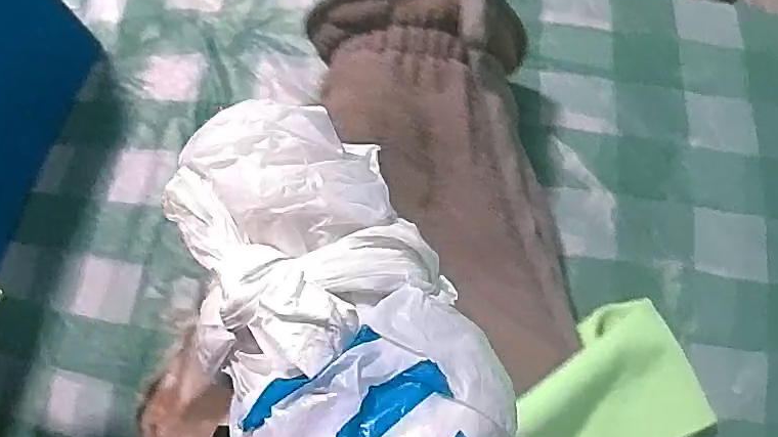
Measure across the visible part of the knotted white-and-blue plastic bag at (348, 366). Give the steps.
True size ≈ 3.9 cm
Edge pixels: (234, 392), (484, 337)
Size in the image = √((484 - 234)² + (392 - 337)²) = 256 px
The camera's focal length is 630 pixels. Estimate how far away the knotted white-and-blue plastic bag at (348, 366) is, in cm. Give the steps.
Distance = focal length × true size / size in the image = 630 × 3.9 / 256 = 9.6 cm
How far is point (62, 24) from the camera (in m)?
0.296
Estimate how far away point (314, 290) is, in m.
0.094
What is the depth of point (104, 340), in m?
0.279
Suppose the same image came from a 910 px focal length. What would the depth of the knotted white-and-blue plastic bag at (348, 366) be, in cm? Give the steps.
Distance = focal length × true size / size in the image = 910 × 3.9 / 256 = 13.9 cm
